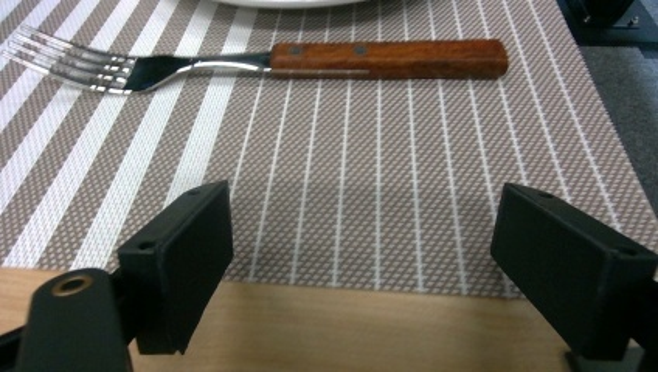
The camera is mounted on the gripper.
1. Answer this for the image: the fork near (256, 62) closer to the camera than the spot at (301, 213)? Return a boolean.
false
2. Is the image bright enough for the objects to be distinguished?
Yes, it is adequately lit.
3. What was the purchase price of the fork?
The photo cannot show that.
4. Determine whether the spot at (145, 318) is positioned farther from the camera than the spot at (640, 237). Return a boolean.
false
5. How far is the spot at (565, 196) from me, looking through this camera?
Maybe 11.4 cm.
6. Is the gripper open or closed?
It is open.
